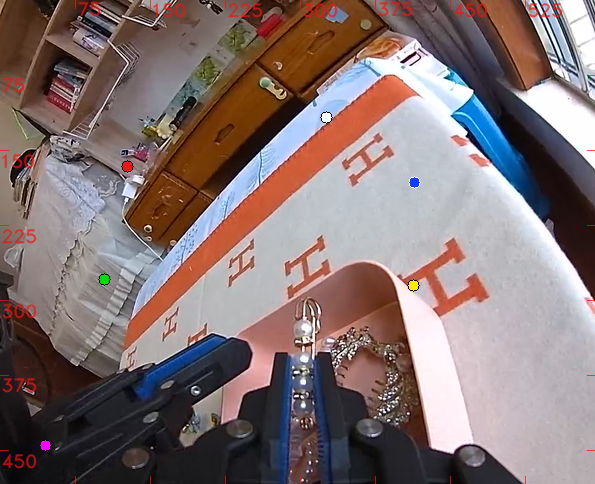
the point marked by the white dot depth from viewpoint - 40 centimetres
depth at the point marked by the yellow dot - 19 centimetres
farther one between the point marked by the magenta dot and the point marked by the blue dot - the point marked by the blue dot
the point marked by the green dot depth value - 137 centimetres
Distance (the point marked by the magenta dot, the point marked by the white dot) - 42 centimetres
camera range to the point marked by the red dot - 140 centimetres
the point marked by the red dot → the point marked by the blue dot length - 150 centimetres
